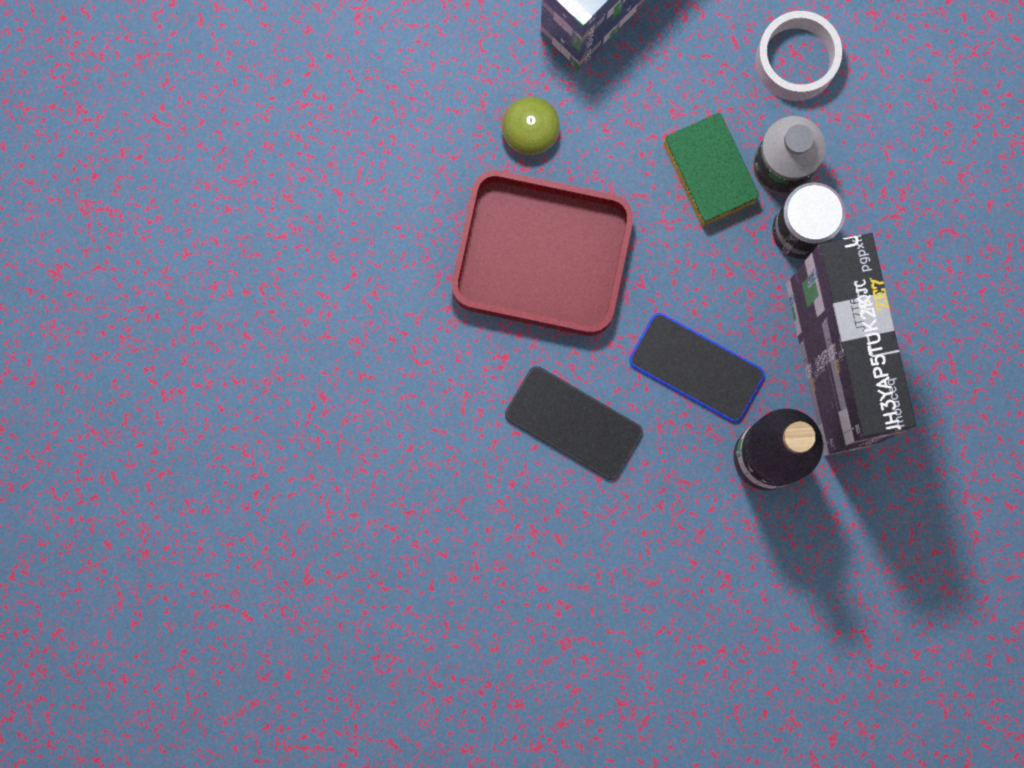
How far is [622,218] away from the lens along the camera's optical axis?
2623 mm

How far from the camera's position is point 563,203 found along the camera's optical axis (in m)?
2.625

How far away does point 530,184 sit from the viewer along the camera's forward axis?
2598mm

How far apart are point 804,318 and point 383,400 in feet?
1.558

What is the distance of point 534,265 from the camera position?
2.618 m

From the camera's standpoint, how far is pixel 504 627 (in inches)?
101.67

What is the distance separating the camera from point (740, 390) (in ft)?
8.526

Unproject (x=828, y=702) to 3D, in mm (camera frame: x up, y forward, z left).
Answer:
(-351, 2574, -349)

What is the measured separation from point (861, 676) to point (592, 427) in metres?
0.404

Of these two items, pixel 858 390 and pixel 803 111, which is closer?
pixel 858 390

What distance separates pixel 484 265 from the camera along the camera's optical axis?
2618mm

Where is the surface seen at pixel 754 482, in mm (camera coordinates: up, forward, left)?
(-107, 2539, -264)

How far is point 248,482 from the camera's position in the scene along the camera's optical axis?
259.8 cm

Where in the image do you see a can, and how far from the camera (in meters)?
[808, 219], 2.502 meters

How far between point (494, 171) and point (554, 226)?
9.5 cm

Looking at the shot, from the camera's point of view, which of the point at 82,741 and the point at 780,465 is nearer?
the point at 780,465

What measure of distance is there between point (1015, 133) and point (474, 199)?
0.616 meters

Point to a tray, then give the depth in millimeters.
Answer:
(542, 252), 2619 millimeters
